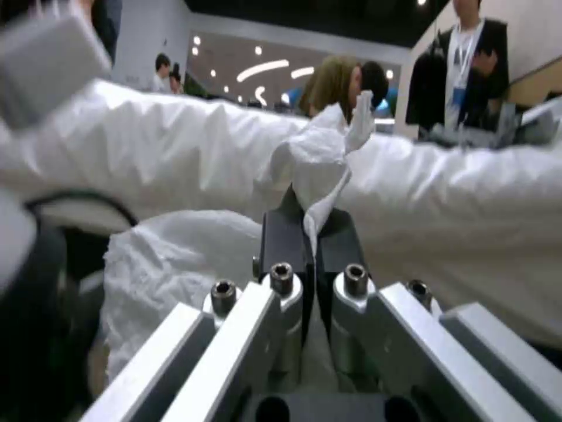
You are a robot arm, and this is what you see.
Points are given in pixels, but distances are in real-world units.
[INFO] the spot at pixel <441, 245> distance from the spot at pixel <183, 130>: 16.6 inches.
[INFO] camera range to the spot at pixel <506, 222>: 16.8 inches.
[INFO] the spot at pixel <506, 244> camera depth: 17.2 inches.
[INFO] camera range to the spot at pixel <464, 286>: 17.8 inches.
[INFO] depth to the spot at pixel <494, 155>: 16.7 inches.
[INFO] the spot at pixel <441, 245> depth value: 17.2 inches.
